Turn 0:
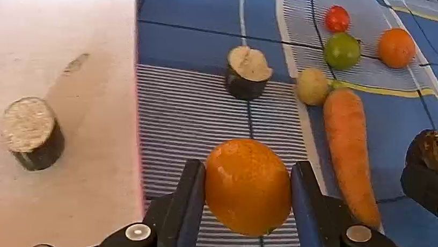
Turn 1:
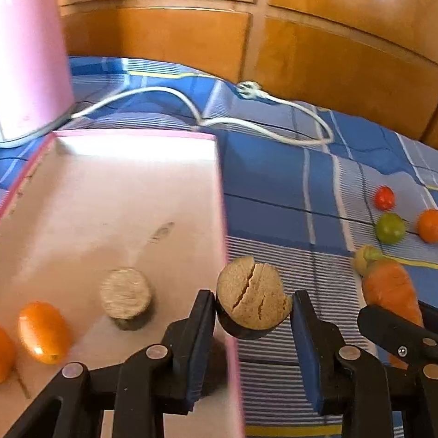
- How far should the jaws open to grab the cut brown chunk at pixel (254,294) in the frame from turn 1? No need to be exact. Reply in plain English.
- I'd estimate 3 centimetres.
